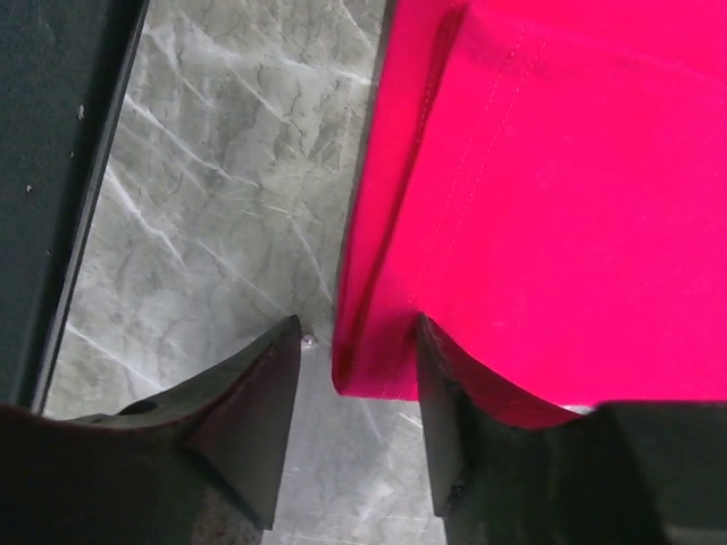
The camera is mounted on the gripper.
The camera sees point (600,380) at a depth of 17 centimeters.
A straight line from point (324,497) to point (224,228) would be 12 centimeters long.
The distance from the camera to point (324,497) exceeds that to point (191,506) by 12 centimeters.
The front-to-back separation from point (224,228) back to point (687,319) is 3 centimeters.
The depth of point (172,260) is 14 centimeters.
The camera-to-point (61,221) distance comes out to 13 centimeters.
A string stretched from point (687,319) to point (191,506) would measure 18 centimeters.
